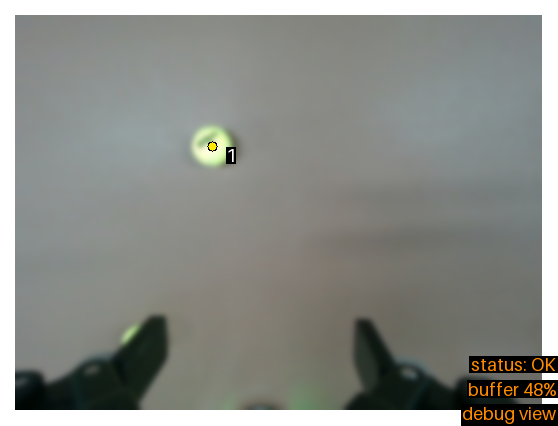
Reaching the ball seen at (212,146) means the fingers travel 11 cm left, 15 cm up and 40 cm forward.
